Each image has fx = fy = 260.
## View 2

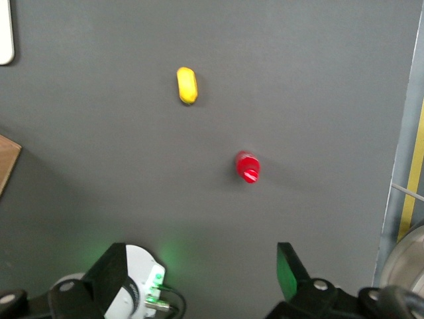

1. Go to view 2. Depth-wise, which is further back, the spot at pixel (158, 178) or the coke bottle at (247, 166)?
The spot at pixel (158, 178) is deeper.
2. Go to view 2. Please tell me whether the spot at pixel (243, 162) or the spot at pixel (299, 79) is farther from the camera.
the spot at pixel (299, 79)
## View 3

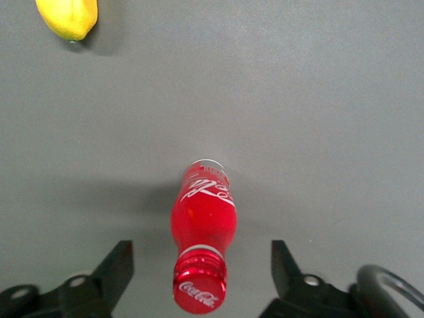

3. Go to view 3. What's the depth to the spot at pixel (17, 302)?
The camera is 8.8 centimetres from the spot at pixel (17, 302).
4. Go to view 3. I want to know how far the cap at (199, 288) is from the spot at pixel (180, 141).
Just about 19.7 centimetres.
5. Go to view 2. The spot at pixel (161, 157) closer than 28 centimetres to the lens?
No.
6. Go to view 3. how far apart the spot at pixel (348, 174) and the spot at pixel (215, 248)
Around 24.2 centimetres, point to point.
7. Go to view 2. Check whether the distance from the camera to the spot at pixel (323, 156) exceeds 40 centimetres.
Yes.
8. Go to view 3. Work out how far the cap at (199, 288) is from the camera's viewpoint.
Roughly 11.2 centimetres.
